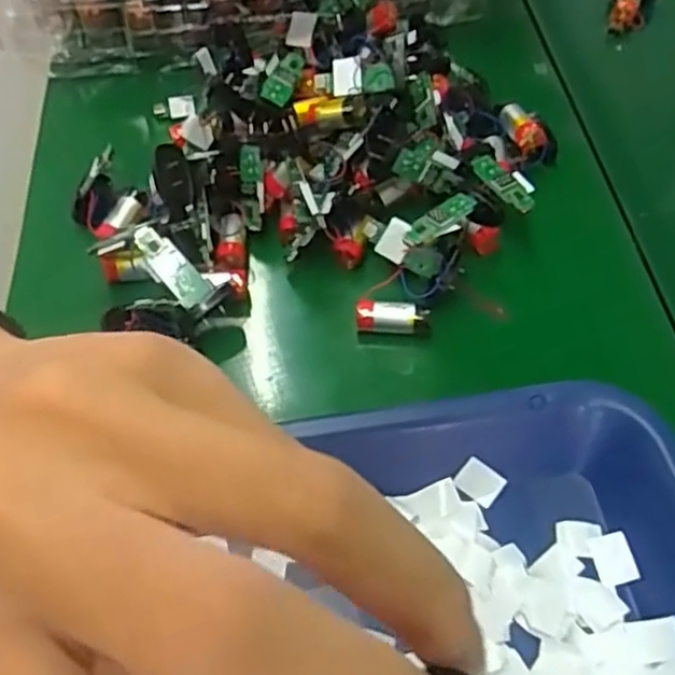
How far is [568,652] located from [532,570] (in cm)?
3.4

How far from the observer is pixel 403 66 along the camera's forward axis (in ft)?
1.273

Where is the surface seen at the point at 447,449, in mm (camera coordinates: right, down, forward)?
(48, 49, 318)

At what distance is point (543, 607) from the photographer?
288 mm

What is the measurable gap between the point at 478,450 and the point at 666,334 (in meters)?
0.206

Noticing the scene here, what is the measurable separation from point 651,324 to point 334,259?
21.1 centimetres

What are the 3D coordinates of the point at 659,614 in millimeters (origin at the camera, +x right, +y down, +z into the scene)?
(125, 108, 282)

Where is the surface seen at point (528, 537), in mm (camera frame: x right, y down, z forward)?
(81, 85, 308)

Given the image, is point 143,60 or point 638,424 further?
point 143,60

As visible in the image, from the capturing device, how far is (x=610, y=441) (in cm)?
30.9

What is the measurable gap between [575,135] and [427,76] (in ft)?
0.353

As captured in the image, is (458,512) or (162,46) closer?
(458,512)

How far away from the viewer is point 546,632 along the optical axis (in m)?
0.281

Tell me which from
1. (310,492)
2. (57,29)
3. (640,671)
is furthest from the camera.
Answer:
(57,29)

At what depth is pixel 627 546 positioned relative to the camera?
301 mm

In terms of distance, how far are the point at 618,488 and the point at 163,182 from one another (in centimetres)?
27.0

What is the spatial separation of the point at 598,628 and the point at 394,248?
199 mm

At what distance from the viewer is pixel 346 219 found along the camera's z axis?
1.300 feet

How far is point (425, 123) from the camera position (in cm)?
42.6

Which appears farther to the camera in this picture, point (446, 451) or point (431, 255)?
point (431, 255)

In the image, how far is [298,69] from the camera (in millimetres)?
419

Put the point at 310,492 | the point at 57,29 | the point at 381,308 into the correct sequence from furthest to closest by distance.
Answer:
the point at 57,29 → the point at 381,308 → the point at 310,492

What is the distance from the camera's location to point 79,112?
0.517 meters
